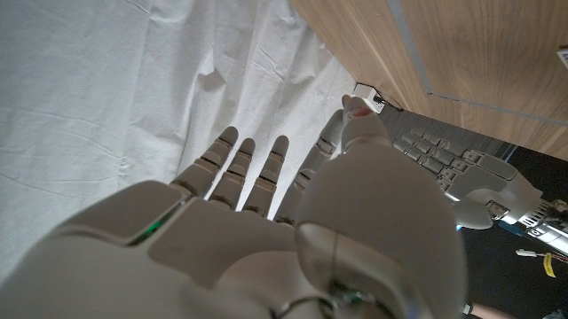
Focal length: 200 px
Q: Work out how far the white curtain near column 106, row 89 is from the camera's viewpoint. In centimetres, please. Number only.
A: 37.9
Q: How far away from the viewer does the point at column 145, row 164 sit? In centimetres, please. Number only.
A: 48.4
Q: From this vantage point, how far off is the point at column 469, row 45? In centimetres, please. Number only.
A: 32.5
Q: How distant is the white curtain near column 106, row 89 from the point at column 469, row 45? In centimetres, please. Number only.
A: 65.2
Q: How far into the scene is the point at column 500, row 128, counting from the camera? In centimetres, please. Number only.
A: 52.0
